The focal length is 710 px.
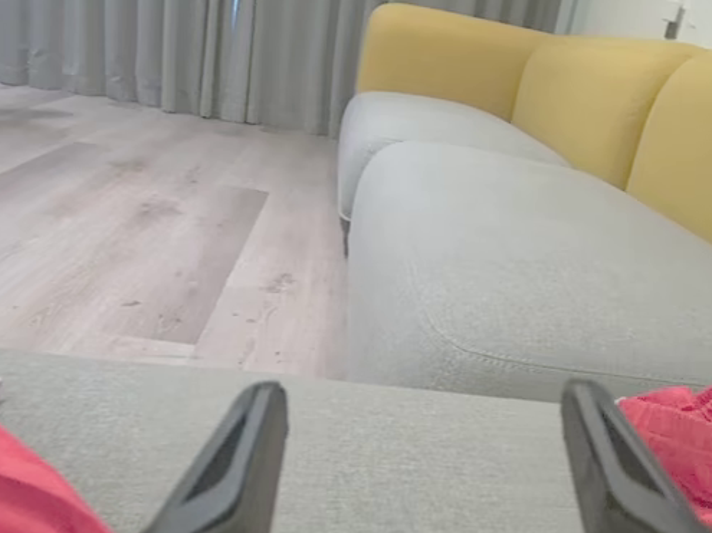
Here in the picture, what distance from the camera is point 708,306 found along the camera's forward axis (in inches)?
27.54

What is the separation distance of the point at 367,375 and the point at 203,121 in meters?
2.818

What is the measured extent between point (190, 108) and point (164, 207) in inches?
66.96

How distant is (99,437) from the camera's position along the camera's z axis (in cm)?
31.8

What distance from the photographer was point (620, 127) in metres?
1.656

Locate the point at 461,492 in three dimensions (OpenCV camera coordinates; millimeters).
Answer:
(47, 102, 307)

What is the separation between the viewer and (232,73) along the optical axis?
351.6 centimetres

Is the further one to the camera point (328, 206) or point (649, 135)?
point (328, 206)

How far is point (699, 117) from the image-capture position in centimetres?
134.1

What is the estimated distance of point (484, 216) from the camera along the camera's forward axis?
36.38 inches

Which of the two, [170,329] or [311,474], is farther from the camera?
[170,329]

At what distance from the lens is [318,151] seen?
10.279 ft

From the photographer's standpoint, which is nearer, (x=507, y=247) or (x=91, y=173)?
(x=507, y=247)

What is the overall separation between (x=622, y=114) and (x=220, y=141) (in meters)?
1.760

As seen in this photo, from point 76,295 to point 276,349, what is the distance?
404 mm

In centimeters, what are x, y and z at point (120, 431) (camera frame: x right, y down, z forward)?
(-10.8, 7.7, 32.7)

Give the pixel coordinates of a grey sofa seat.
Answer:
(532, 288)

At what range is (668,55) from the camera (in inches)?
63.27
